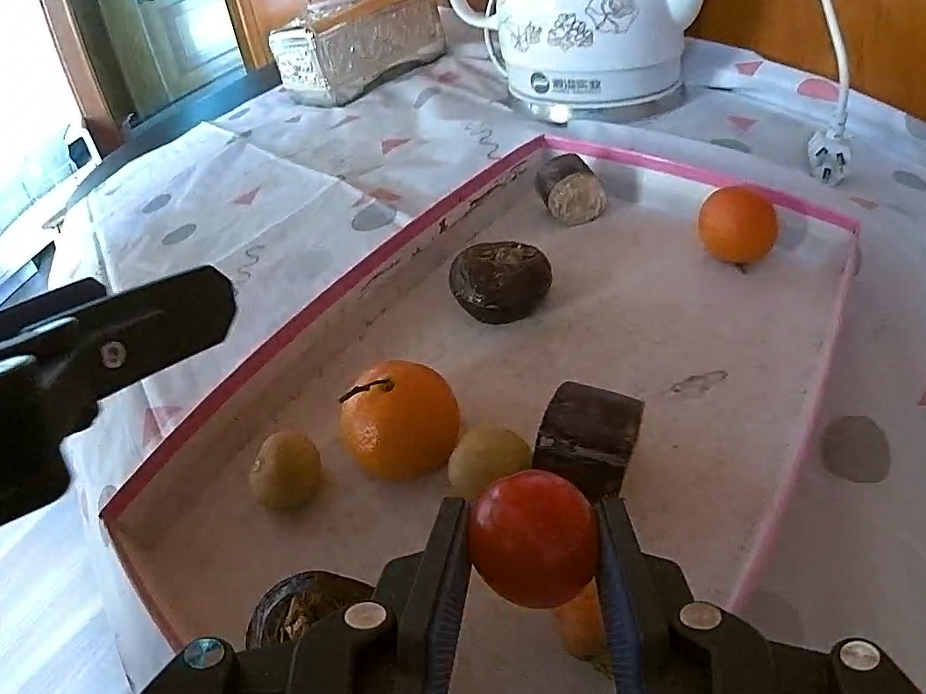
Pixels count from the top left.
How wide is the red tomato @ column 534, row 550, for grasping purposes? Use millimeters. I'd put it at 27 millimeters.
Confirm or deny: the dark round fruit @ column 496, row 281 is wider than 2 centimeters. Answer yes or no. yes
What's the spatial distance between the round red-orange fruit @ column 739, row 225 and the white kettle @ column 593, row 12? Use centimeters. About 21.0 centimeters, straight-line.
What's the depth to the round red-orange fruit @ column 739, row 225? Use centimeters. The round red-orange fruit @ column 739, row 225 sits about 22.5 centimeters away.
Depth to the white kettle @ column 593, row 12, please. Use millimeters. Around 315 millimeters.
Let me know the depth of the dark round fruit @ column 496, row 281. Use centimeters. 21.9 centimeters.
